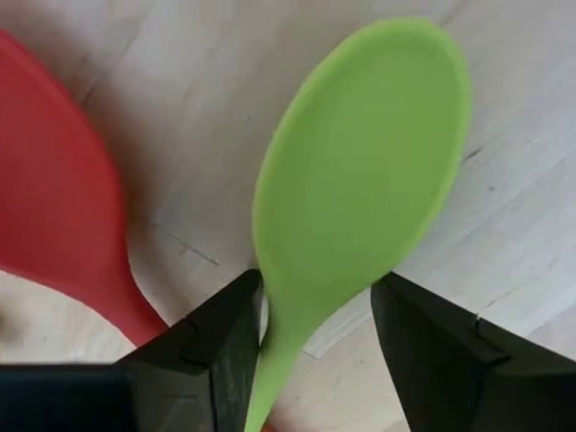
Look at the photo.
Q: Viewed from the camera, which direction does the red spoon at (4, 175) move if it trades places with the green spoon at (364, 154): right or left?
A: right
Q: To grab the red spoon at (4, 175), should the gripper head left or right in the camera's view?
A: left
